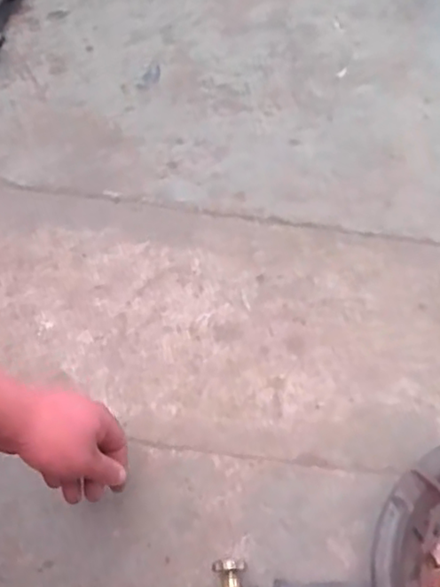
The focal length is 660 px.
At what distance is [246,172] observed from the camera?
0.909 metres

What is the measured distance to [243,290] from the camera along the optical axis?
0.833 m

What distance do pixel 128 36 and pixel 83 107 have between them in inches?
5.80

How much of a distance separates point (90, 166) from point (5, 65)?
205 millimetres

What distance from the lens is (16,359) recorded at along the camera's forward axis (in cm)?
74.5

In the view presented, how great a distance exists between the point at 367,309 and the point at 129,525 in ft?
1.289

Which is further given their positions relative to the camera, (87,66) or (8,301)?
(87,66)

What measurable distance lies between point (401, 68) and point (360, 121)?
10.8 centimetres

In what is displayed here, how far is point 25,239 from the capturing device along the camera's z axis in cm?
82.4

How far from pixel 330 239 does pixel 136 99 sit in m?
0.326

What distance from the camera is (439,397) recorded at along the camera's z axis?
2.648 feet

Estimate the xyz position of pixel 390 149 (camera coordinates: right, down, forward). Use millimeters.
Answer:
(223, -187, 969)

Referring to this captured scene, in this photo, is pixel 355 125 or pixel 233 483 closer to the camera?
pixel 233 483

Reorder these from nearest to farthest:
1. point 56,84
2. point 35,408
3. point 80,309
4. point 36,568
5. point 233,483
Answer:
1. point 35,408
2. point 36,568
3. point 233,483
4. point 80,309
5. point 56,84

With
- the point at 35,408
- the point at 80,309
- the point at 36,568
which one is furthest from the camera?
the point at 80,309

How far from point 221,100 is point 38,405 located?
22.92 inches

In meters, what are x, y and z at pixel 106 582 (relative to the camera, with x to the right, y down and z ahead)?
(-0.118, 0.301, 0.647)

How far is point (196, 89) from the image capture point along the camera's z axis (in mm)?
964

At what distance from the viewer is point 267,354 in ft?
2.630

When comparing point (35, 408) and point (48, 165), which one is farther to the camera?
point (48, 165)

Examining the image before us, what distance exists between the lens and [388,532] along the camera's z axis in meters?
0.612

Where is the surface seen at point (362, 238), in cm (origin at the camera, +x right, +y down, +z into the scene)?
(17.8, -6.5, 90.3)

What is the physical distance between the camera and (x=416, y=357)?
0.828 meters
